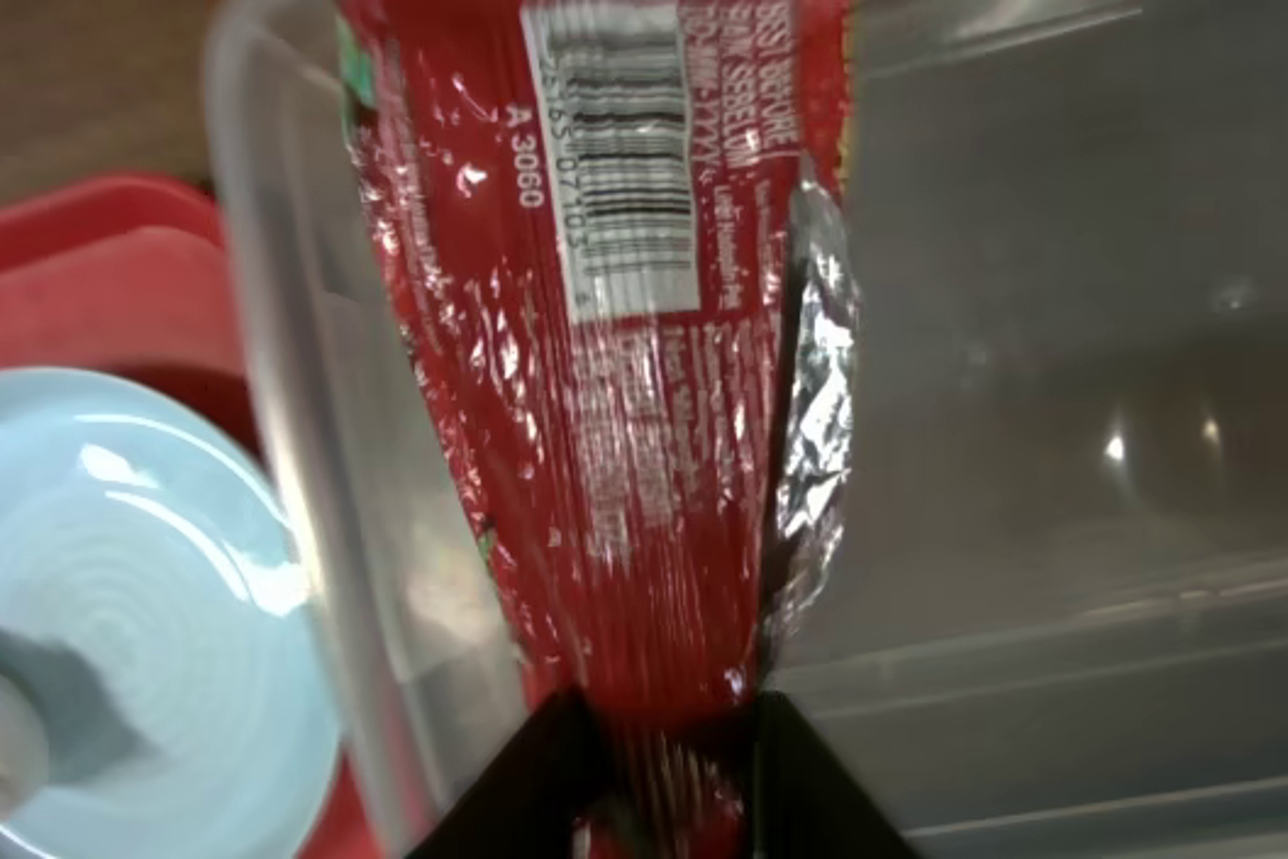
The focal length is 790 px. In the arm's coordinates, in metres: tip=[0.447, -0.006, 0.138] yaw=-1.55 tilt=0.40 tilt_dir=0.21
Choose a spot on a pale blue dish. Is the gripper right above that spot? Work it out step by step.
Pale blue dish: pixel (91, 533)
Going straight down, the gripper lands at: (663, 727)
Gap right in the picture ≈ -0.200 m
Gap up in the picture ≈ -0.003 m
Picture right, in the arm's axes = (cos(yaw), sin(yaw)) = (cos(-1.55), sin(-1.55)) = (0.021, -1.000)
Picture up, in the arm's axes = (-sin(yaw), cos(yaw)) = (1.000, 0.021)
Move = gap right × picture right + gap up × picture up = -0.200 × (0.021, -1.000) + (-0.003) × (1.000, 0.021) = (-0.007, 0.200) m
Goal = tip + move = (0.447, -0.006) + (-0.007, 0.200) = (0.440, 0.194) m
Length of the move = √((-0.007)² + 0.200²) = 0.200 m
Lined up (within 0.02 m)? 0.200 ≥ 0.02, so no
